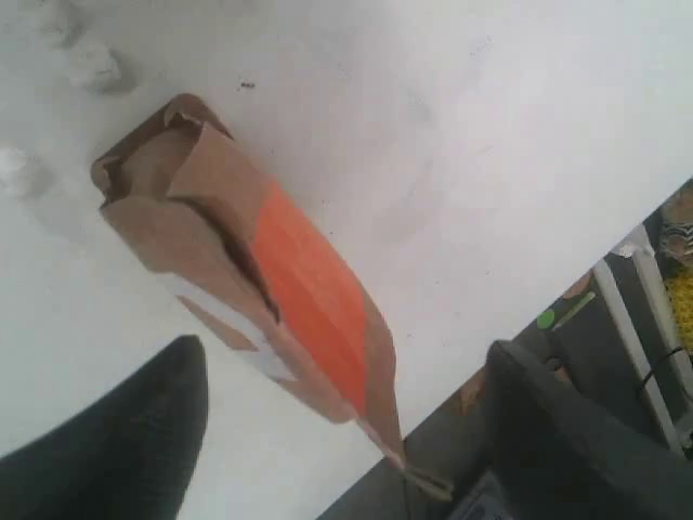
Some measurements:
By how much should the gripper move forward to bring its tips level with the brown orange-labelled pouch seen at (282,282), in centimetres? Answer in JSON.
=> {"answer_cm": 3.1}
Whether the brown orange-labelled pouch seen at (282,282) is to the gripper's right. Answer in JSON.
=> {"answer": false}
